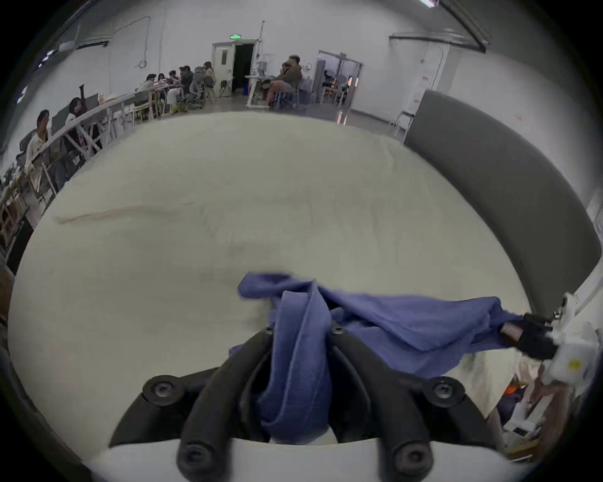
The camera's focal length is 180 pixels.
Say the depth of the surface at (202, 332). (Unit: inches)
6.8
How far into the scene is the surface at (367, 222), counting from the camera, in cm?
35.6
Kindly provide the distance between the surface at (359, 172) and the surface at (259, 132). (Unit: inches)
16.5
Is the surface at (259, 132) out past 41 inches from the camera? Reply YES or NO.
NO.
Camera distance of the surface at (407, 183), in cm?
55.3
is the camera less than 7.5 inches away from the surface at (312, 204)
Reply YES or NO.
NO.
